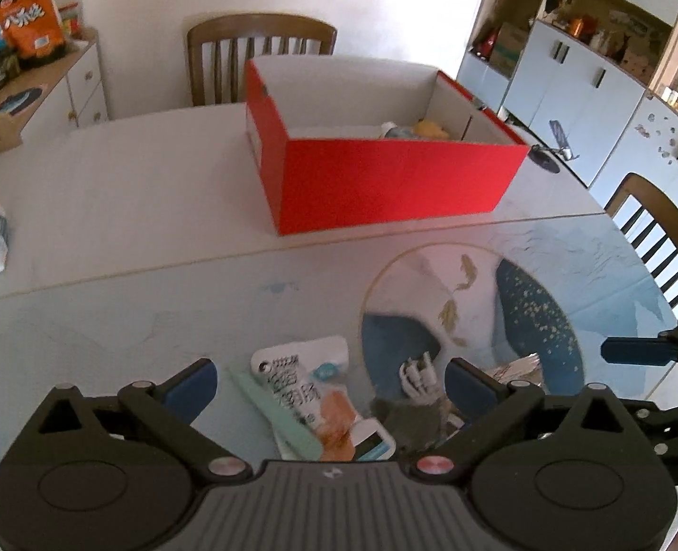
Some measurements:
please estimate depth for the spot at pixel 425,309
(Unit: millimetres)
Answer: 314 millimetres.
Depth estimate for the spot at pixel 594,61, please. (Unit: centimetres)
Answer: 146.6 centimetres.
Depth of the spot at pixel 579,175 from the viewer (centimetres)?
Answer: 188.7 centimetres.
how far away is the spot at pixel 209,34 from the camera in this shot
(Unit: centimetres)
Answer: 80.2 centimetres.
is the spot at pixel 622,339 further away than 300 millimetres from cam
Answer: Nope.
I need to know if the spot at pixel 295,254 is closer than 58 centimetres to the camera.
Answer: Yep.
